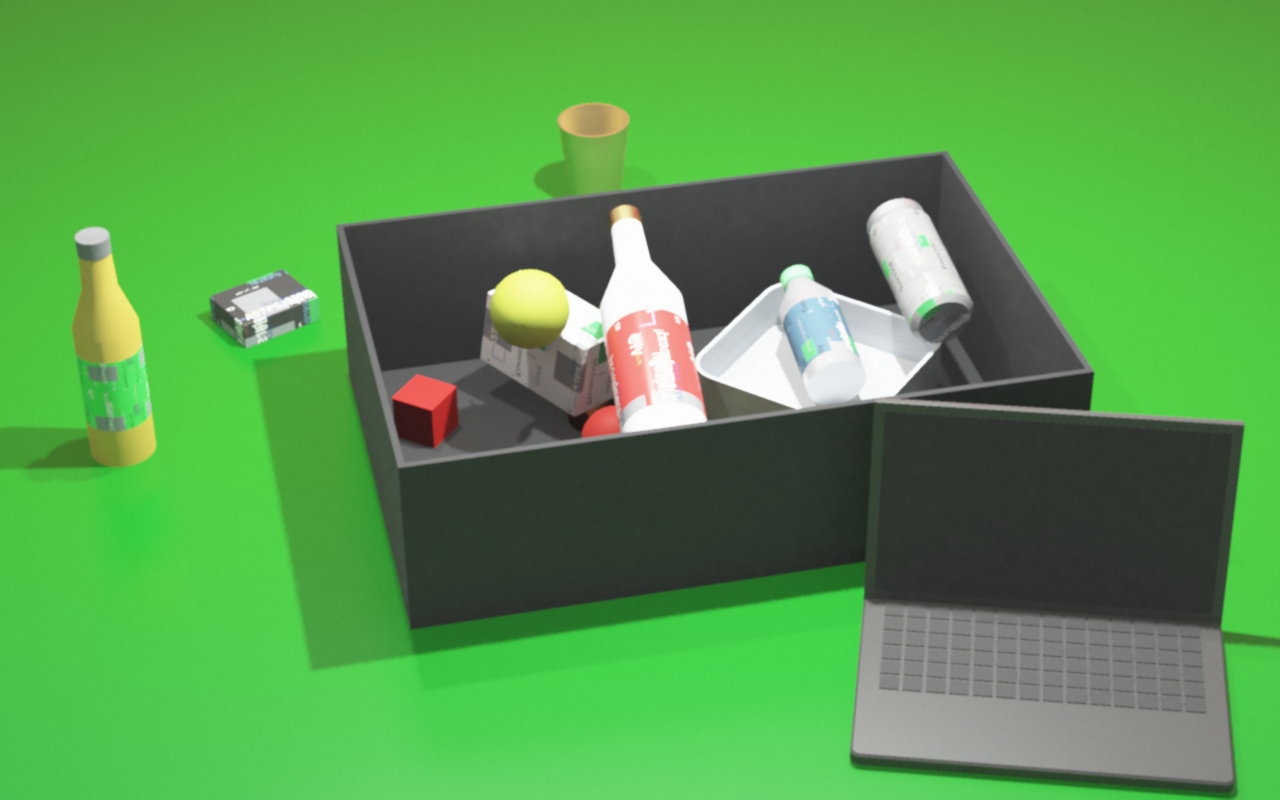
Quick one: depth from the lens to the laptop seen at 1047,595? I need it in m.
2.21 m from the camera.
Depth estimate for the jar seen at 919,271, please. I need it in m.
Looks like 2.41 m.
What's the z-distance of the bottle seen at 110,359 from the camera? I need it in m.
Maybe 2.35 m.
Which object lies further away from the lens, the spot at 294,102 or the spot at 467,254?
The spot at 294,102, it's more distant.
